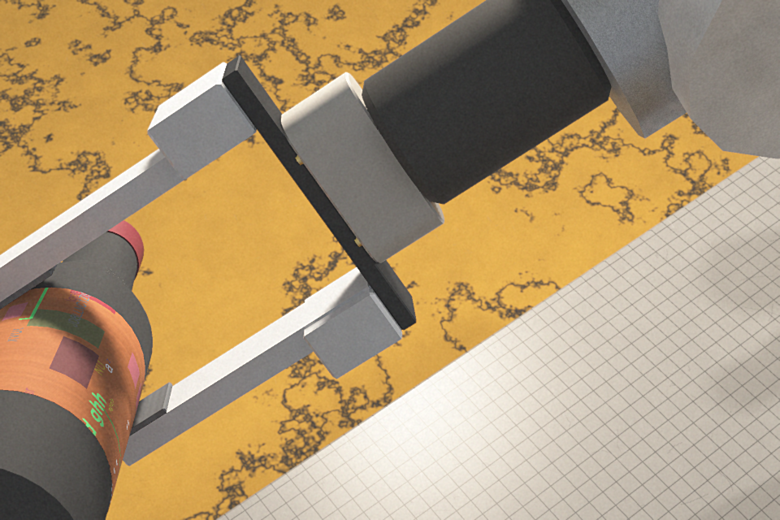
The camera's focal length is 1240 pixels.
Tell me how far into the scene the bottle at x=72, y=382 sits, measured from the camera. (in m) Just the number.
0.367
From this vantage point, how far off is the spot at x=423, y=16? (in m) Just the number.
2.066
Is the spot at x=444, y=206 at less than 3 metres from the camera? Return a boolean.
True
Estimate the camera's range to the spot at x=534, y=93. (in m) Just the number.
0.380
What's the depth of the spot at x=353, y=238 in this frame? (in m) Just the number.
0.407
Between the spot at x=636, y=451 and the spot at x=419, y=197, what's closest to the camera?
spot at x=419, y=197
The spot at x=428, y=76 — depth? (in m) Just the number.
0.384
